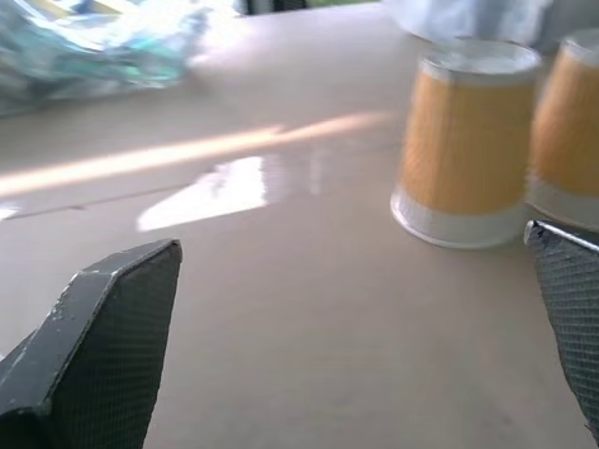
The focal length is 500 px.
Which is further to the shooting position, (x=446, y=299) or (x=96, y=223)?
(x=96, y=223)

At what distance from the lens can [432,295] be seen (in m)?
0.232

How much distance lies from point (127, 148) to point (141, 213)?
0.331ft

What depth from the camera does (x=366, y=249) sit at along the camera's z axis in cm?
26.5

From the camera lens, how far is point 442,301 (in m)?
0.228

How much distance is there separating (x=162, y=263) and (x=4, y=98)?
42.9cm

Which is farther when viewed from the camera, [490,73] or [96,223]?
[96,223]

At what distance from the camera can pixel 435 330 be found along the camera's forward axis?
21.3 centimetres

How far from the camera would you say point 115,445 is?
7.0cm

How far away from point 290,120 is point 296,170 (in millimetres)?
90

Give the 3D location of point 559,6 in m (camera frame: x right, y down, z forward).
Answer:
(0.241, -0.202, 0.451)

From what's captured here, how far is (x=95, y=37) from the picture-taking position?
17.49 inches

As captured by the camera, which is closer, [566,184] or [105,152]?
[566,184]

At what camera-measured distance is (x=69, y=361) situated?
62 millimetres

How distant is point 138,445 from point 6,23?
45.6 cm

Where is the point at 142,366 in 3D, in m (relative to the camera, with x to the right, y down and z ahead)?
(-0.025, 0.023, 0.080)

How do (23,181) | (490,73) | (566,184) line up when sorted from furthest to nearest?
(23,181), (566,184), (490,73)

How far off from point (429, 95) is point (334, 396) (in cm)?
14.2

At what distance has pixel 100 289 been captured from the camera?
72 mm

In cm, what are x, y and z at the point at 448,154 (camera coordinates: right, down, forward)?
(7.1, -3.3, 23.5)

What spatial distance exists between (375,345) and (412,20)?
0.449 m

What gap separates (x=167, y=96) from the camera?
1.575 ft

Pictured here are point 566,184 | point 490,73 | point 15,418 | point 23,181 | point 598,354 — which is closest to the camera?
point 15,418
